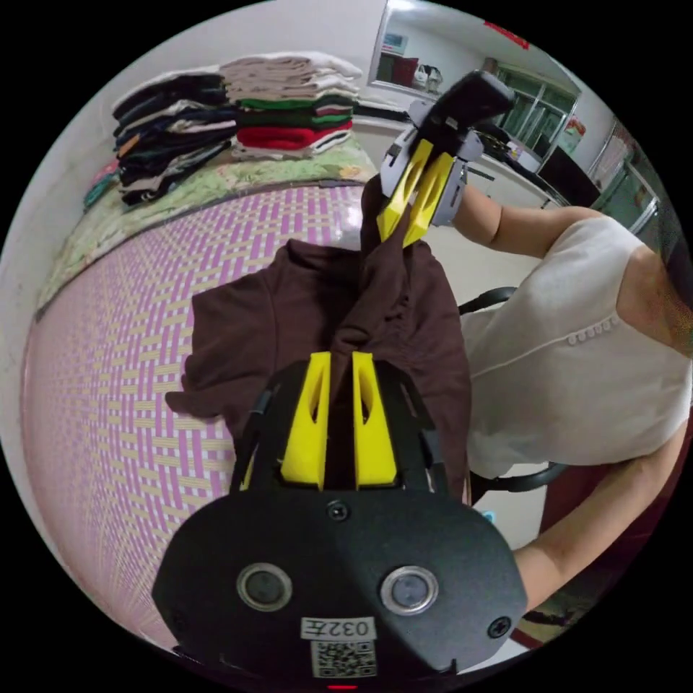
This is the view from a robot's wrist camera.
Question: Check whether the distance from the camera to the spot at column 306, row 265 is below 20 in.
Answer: yes

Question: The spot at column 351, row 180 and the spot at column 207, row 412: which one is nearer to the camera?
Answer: the spot at column 207, row 412

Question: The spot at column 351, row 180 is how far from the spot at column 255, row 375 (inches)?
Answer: 20.0 in

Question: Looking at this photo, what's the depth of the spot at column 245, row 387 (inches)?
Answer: 8.5 in

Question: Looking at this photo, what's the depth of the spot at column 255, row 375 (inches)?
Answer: 8.9 in

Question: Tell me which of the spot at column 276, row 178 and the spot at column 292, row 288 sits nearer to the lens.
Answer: the spot at column 292, row 288

